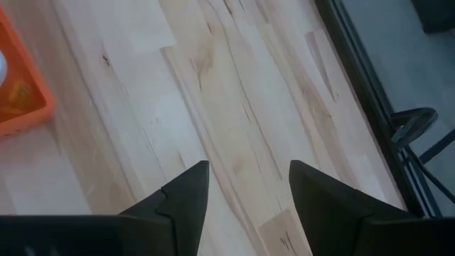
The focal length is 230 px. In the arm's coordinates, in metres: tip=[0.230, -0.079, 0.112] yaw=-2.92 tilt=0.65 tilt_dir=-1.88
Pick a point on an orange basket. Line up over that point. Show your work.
Orange basket: pixel (25, 97)
Spot straight below the gripper: (191, 170)
Offset right in the picture ≈ -0.121 m
Offset up in the picture ≈ 0.045 m
Picture right, in the arm's axes = (cos(yaw), sin(yaw)) = (cos(-2.92), sin(-2.92)) = (-0.976, -0.220)
Picture up, in the arm's axes = (-sin(yaw), cos(yaw)) = (0.220, -0.976)
Move = offset right × picture right + offset up × picture up = -0.121 × (-0.976, -0.220) + 0.045 × (0.220, -0.976) = (0.128, -0.017) m
New position = tip + move = (0.230, -0.079) + (0.128, -0.017) = (0.358, -0.096) m
Length of the move = √(0.128² + (-0.017)²) = 0.129 m
Lined up already (within 0.02 m)? 0.129 ≥ 0.02, so no
